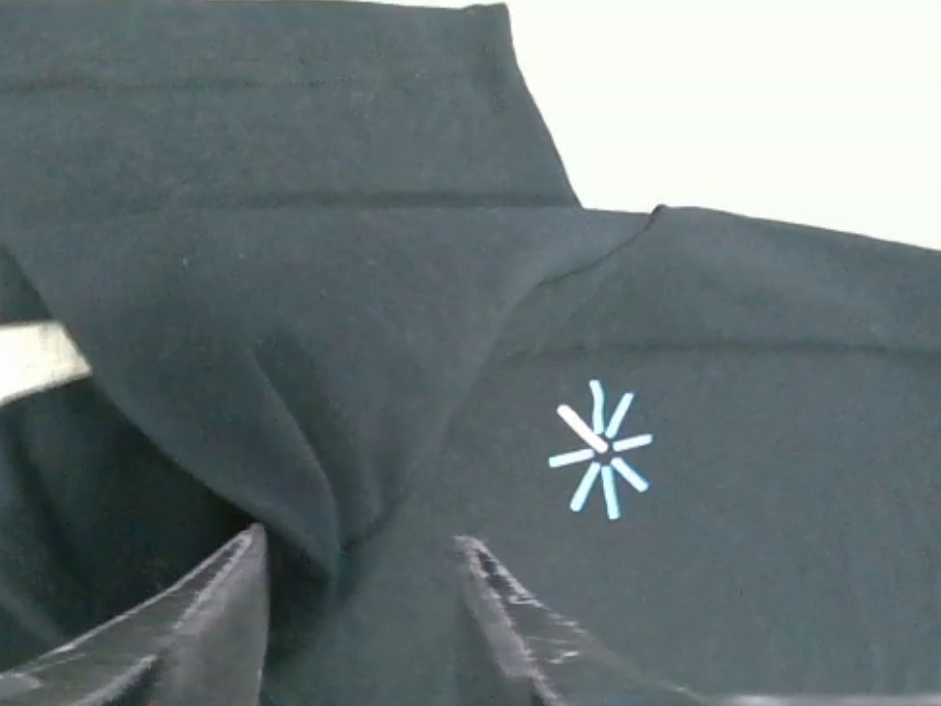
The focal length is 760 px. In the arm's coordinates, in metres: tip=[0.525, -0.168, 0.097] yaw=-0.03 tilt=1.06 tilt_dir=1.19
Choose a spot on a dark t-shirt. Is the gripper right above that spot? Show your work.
Dark t-shirt: pixel (722, 429)
Where the gripper would land: (231, 540)
Offset right in the image: about 0.220 m
Offset up in the image: about 0.048 m
Image right, in the arm's axes = (cos(yaw), sin(yaw)) = (cos(-0.03), sin(-0.03)) = (1.000, -0.030)
Image up, in the arm's axes = (-sin(yaw), cos(yaw)) = (0.030, 1.000)
Move = offset right * image right + offset up * image up = 0.220 * (1.000, -0.030) + 0.048 * (0.030, 1.000) = (0.221, 0.041) m
Target = tip + move = (0.525, -0.168) + (0.221, 0.041) = (0.746, -0.127) m
Length of the move = sqrt(0.221^2 + 0.041^2) = 0.225 m
Lined up (within 0.02 m)? 0.225 >= 0.02, so no
